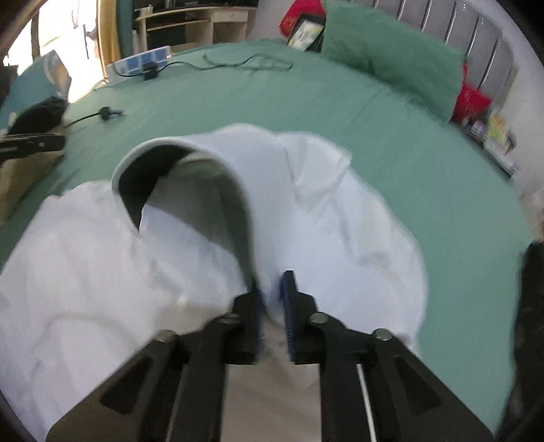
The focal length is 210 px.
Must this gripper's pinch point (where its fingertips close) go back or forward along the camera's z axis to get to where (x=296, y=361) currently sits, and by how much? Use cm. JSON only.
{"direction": "back", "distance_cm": 6.4}

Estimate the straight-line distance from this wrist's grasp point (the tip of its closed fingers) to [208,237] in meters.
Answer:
0.062

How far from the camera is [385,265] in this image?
15.6cm

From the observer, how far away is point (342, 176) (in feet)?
0.626

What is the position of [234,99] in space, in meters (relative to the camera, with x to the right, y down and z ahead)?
(-0.065, -0.220, 0.312)

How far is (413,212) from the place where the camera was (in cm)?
21.8

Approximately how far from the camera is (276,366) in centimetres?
12.1

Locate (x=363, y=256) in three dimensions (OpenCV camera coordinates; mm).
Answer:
(74, 25, 156)

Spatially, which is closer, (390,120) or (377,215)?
(377,215)

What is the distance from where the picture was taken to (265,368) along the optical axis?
12.0 centimetres

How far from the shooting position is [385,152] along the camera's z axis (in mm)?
281

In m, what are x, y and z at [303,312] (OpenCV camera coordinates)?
(0.014, 0.037, 0.085)

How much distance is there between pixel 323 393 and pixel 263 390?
0.314 ft

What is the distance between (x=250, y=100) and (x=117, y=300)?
34.5 centimetres

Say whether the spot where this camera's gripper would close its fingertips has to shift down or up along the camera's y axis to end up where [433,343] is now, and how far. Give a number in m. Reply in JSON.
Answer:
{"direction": "down", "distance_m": 0.078}

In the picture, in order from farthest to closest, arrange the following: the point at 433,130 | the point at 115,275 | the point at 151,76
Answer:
the point at 433,130 > the point at 151,76 > the point at 115,275

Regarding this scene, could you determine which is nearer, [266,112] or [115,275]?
[115,275]

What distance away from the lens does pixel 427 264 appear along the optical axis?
18.1cm

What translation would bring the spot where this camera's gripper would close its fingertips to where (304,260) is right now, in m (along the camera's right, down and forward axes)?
(0.021, -0.013, 0.013)

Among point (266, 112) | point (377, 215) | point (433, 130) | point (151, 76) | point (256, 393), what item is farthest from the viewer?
point (433, 130)

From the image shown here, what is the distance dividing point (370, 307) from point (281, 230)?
89mm

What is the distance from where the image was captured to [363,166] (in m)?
0.249

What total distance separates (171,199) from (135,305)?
90mm

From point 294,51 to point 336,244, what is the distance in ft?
3.023

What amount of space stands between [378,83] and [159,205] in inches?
32.05

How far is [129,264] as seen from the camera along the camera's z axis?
138 mm
